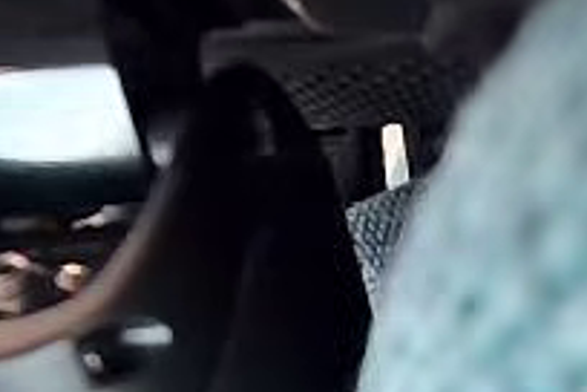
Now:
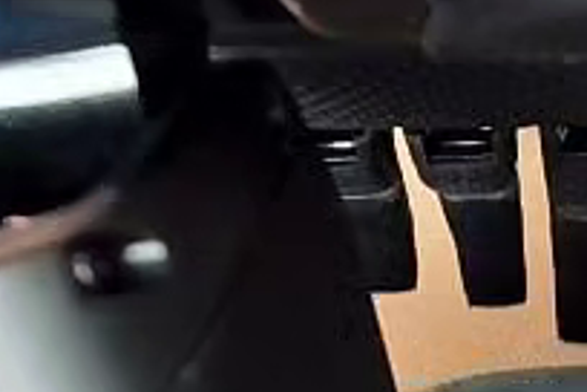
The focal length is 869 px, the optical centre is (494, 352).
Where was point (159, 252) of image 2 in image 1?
moved
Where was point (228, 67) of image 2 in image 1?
on the gripper
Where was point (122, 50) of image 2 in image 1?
moved
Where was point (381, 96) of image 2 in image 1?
on the gripper
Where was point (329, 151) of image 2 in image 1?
on the gripper
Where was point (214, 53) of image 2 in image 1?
on the gripper
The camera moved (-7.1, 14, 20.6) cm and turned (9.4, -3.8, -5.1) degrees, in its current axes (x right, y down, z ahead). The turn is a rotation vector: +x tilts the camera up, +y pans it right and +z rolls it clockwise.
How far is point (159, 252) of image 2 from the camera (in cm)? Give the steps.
Match in image 1: it moved, so can't triangulate
Depth by eye ≈ 5.0 cm
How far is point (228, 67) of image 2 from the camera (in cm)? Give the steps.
Match in image 1: it moves with the camera, so can't triangulate
Depth by eye ≈ 6.2 cm
